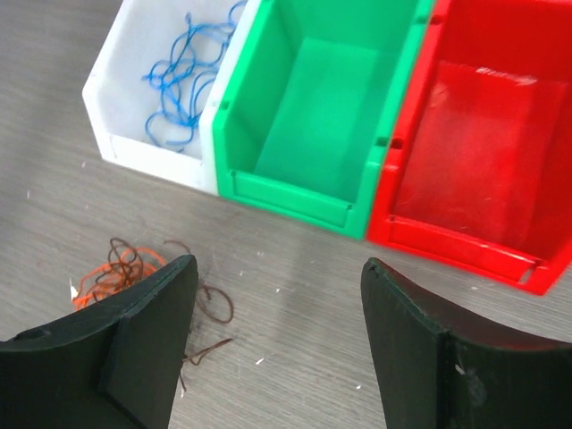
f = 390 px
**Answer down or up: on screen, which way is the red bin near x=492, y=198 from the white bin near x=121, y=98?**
down

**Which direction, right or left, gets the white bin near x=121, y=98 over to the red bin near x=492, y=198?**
right

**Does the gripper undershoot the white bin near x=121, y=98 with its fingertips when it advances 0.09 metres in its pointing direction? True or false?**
True.

